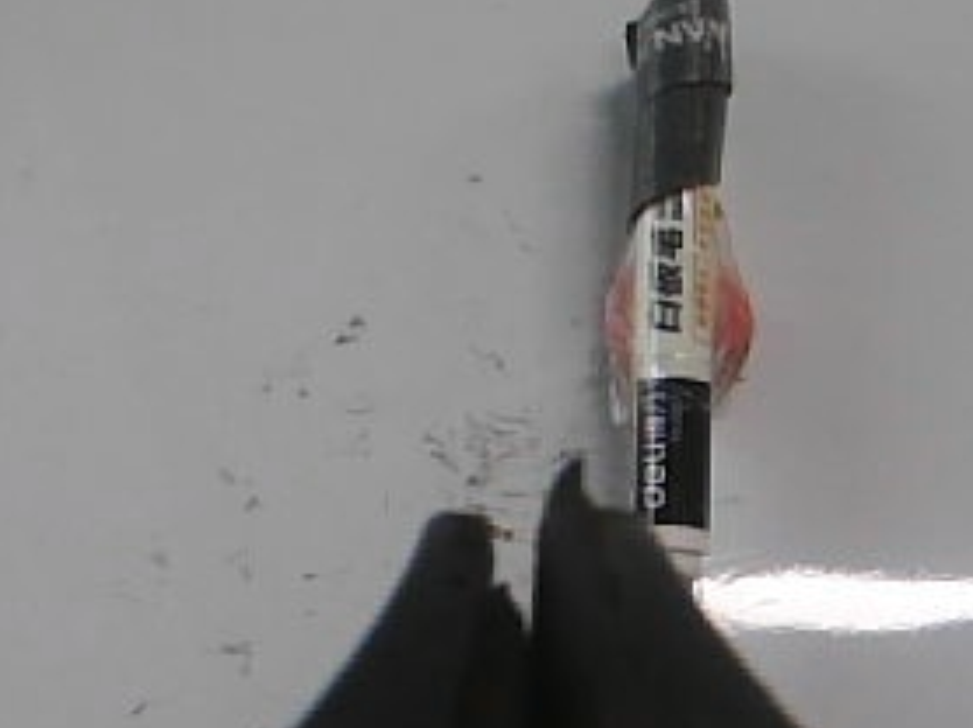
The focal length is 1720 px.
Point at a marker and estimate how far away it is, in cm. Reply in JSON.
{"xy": [677, 271], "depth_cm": 33.2}
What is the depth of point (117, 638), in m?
0.341
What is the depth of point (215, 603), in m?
0.343
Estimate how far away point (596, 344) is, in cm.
35.5
